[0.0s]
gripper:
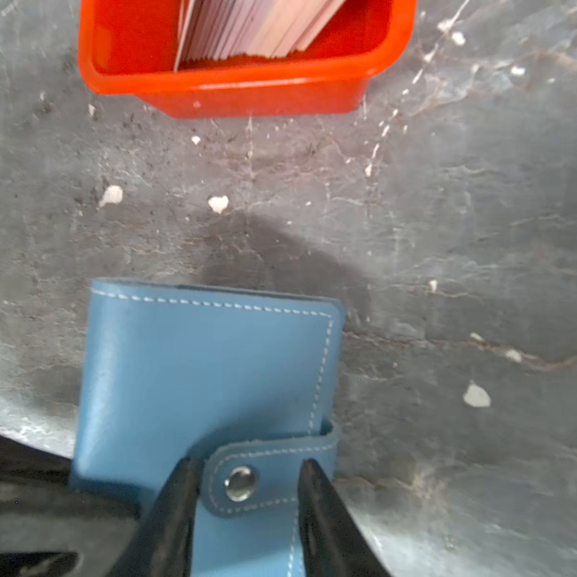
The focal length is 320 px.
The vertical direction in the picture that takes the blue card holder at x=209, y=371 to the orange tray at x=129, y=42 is up.
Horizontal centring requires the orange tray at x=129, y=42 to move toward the right.
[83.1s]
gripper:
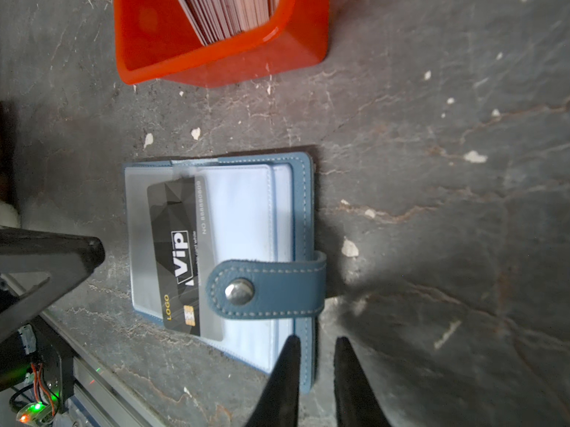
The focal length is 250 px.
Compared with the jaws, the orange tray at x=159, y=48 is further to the left in the image.
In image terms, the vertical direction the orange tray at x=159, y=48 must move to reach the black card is down.
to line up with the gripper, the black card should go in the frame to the right.
